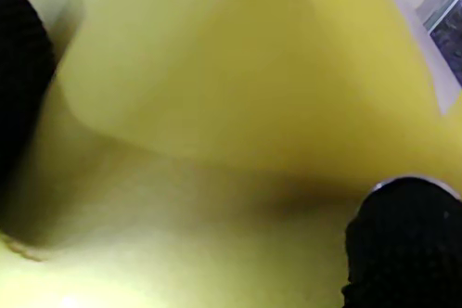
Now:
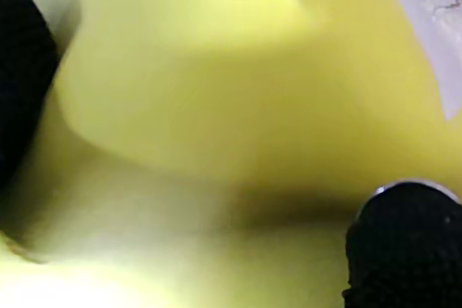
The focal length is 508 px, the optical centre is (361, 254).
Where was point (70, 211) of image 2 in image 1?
moved
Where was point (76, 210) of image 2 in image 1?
moved
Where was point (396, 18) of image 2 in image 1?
moved
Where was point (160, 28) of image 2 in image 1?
moved
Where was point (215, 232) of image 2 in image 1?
moved
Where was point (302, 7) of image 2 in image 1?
moved
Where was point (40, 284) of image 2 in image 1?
moved
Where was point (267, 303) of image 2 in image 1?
moved
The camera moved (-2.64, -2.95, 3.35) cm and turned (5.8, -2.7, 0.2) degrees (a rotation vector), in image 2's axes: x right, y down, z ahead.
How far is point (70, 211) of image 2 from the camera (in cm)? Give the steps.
Match in image 1: it moved, so can't triangulate
Depth by eye: about 8.5 cm
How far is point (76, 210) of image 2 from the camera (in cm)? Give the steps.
Match in image 1: it moved, so can't triangulate
Depth by eye: about 8.4 cm
